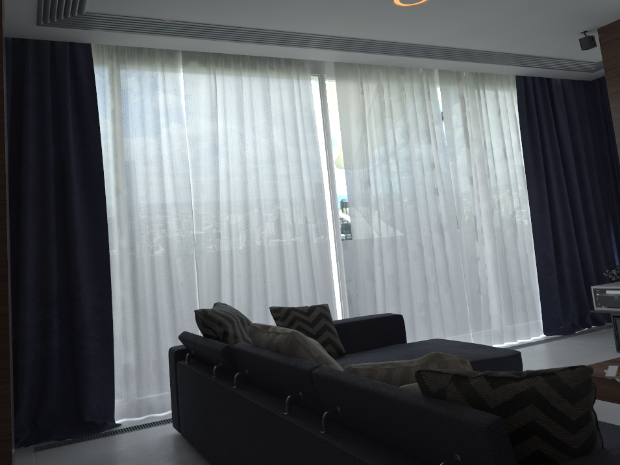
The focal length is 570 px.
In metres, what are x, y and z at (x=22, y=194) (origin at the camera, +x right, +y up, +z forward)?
(-1.82, 0.24, 3.60)

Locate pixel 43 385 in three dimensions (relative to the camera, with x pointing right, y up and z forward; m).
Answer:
(-1.65, -0.94, 3.64)

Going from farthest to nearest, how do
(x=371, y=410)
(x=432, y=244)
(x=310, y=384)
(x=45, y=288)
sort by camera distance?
(x=432, y=244) > (x=45, y=288) > (x=310, y=384) > (x=371, y=410)

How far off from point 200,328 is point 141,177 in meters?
1.46

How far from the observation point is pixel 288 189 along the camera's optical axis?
14.9 ft

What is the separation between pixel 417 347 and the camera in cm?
376

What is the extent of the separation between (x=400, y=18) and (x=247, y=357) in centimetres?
262

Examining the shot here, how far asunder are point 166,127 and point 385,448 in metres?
3.10

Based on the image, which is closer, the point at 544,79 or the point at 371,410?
the point at 371,410

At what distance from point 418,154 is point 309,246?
137 cm

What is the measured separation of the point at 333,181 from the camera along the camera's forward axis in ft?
15.8

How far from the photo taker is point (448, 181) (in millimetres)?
5192

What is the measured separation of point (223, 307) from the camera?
3.35 m

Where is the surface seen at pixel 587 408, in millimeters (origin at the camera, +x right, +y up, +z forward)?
(592, -372, 1270)

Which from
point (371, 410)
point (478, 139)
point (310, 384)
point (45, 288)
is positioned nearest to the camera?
point (371, 410)

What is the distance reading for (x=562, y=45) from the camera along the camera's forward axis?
483 cm

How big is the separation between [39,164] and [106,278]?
0.86m

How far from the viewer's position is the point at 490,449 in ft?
4.05

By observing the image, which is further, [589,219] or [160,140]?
[589,219]

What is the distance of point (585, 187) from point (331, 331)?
3690 mm

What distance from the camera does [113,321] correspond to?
3903 millimetres

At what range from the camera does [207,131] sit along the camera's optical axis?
429 centimetres
